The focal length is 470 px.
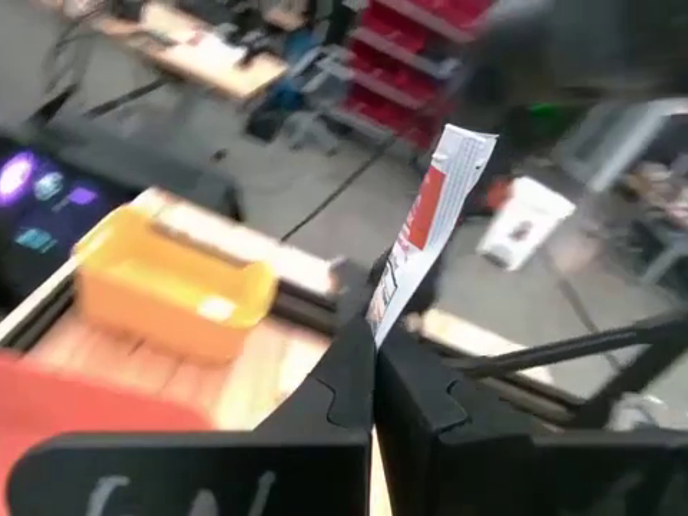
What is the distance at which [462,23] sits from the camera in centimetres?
387.6

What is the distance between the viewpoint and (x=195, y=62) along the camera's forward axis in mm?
1655

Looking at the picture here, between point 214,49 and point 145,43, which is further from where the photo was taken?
point 214,49

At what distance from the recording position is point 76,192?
1110mm

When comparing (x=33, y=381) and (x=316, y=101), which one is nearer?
(x=33, y=381)

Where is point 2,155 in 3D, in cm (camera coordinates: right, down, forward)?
(-79.2, -23.7, 104.3)

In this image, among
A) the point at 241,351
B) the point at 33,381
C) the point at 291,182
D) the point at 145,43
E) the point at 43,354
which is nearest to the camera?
the point at 33,381

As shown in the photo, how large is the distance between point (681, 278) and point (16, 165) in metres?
5.752

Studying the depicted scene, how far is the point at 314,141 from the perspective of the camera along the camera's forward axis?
3.814 m

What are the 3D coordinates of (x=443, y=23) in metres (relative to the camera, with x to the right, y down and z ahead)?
(0.815, -1.923, 3.831)

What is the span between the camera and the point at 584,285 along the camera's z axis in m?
4.075

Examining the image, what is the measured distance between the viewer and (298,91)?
11.695 feet

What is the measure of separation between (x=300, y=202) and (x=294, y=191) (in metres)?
0.142

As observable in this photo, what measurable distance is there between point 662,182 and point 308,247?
429.5 cm

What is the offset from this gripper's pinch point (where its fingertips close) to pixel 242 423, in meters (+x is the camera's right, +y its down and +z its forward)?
(-0.111, 0.150, 0.360)

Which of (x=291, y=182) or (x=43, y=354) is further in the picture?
(x=291, y=182)

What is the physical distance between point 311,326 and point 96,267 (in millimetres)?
291

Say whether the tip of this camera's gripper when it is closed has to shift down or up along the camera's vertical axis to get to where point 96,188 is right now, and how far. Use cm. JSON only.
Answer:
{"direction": "up", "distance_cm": 18.5}

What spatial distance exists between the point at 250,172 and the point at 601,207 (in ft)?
13.493

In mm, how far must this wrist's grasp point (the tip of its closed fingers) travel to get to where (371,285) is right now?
607

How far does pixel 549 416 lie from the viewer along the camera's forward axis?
2.325ft

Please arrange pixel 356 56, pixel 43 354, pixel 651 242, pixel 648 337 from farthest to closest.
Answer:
1. pixel 651 242
2. pixel 356 56
3. pixel 648 337
4. pixel 43 354

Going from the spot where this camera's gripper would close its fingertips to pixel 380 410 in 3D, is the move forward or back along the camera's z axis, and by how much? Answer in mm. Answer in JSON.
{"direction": "back", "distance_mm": 21}

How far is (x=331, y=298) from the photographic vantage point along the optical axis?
27.06 inches

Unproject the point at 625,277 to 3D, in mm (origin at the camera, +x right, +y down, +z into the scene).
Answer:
(2924, 203, 4875)

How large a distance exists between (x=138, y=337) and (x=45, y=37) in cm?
367.6

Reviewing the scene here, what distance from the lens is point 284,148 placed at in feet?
11.769
